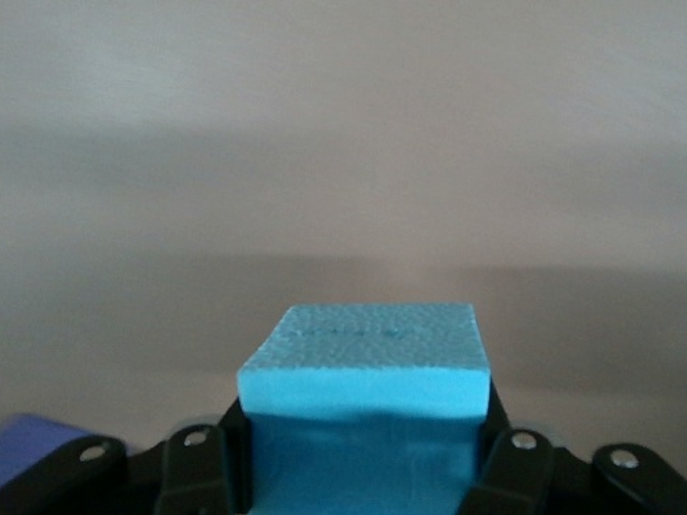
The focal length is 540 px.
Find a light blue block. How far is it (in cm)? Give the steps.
Position in the image: (365, 398)
Edges: (249, 416), (484, 416)
Span in the image = 484 - 249 = 235 px
True span ~ 5.5 cm
Depth = focal length * true span / span in the image = 540 * 5.5 / 235 = 12.6 cm
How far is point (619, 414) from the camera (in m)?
0.280
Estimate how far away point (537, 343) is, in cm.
27.6
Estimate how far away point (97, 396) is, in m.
0.293
